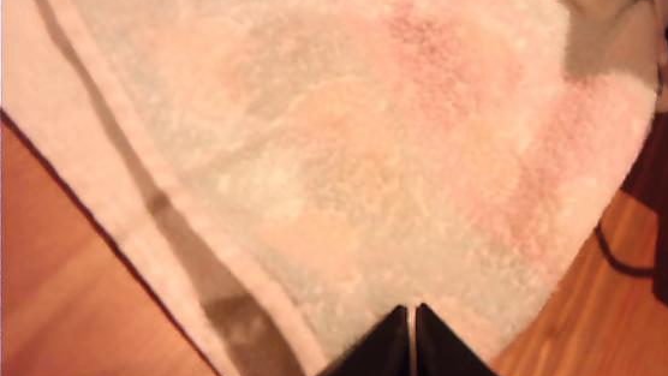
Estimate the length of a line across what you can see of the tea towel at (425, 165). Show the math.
Real span ≈ 16.8 cm
Opposite edges: (52, 165), (631, 165)
Span in the image = 631 − 52 = 579 px
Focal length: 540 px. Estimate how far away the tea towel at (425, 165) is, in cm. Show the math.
Distance from the camera = focal length × real span / span in the image = 540 × 16.8 / 579 = 15.7 cm
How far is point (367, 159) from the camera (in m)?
0.154
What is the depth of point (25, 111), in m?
0.127
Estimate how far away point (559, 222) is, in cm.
16.3
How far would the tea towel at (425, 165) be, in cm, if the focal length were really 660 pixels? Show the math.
Distance from the camera = focal length × real span / span in the image = 660 × 16.8 / 579 = 19.2 cm
